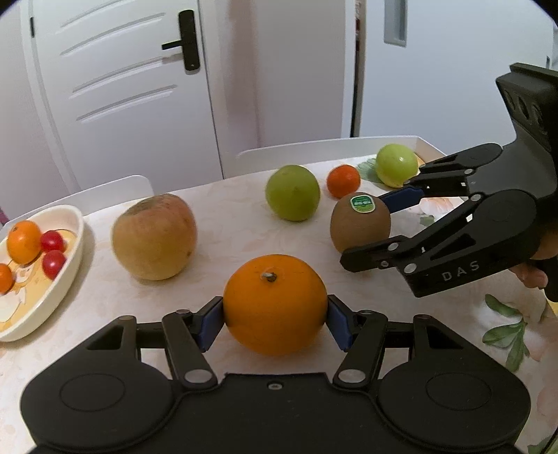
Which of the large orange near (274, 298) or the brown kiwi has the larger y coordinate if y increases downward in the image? the large orange
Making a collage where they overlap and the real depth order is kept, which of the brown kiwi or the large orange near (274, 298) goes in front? the large orange
